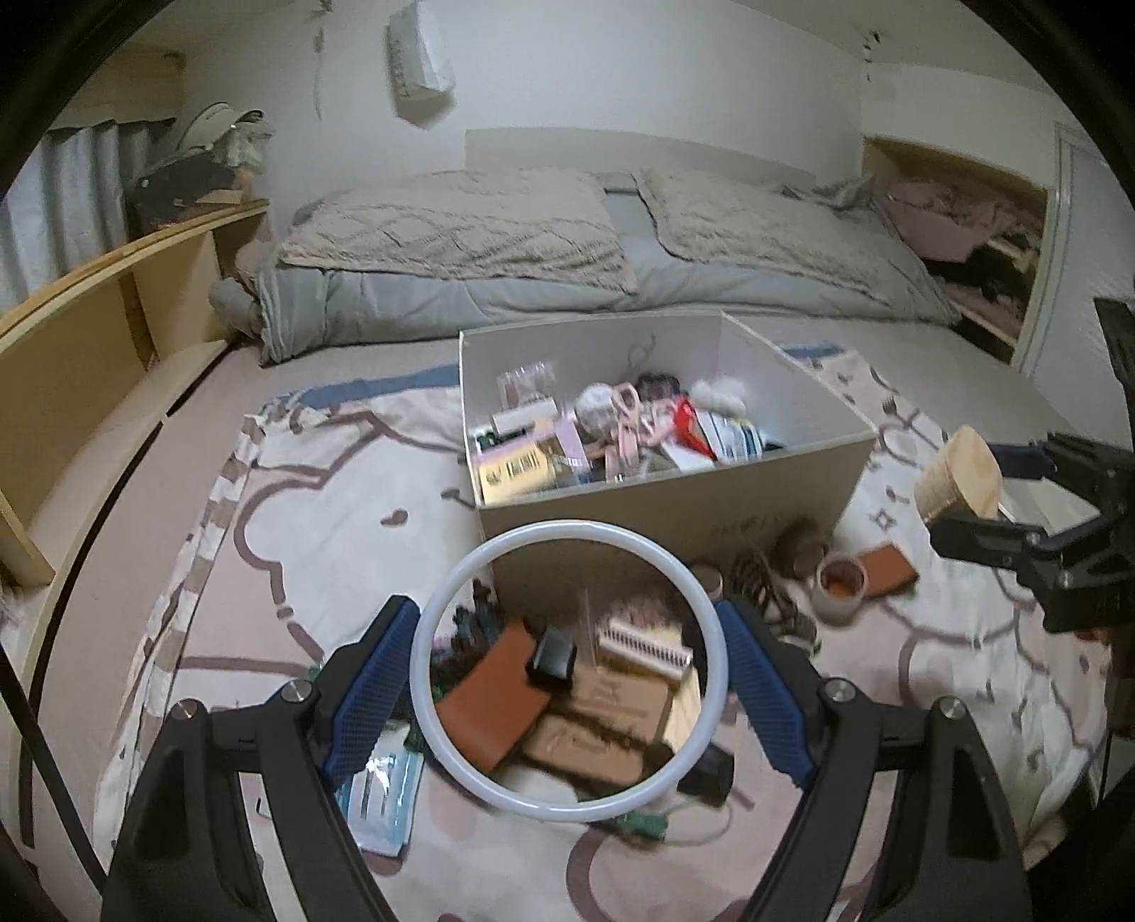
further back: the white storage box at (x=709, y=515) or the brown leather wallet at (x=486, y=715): the white storage box
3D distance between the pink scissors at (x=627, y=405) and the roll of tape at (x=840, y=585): 254 mm
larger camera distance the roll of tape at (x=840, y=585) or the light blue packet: the roll of tape
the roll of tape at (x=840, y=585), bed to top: 29 mm
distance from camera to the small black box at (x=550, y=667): 219 mm
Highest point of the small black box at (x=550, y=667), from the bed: 42 mm
